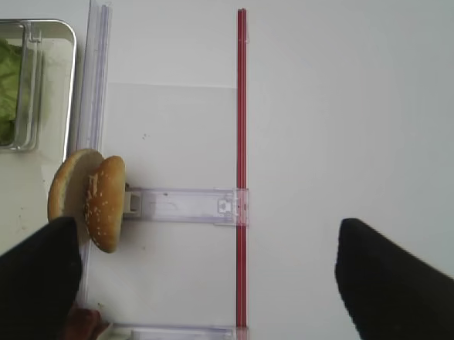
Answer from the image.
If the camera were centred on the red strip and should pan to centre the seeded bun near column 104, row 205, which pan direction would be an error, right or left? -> right
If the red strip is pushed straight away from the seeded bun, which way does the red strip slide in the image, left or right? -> right
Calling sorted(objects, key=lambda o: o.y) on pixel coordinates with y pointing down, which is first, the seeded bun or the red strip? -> the red strip
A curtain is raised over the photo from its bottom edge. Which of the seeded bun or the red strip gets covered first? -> the seeded bun
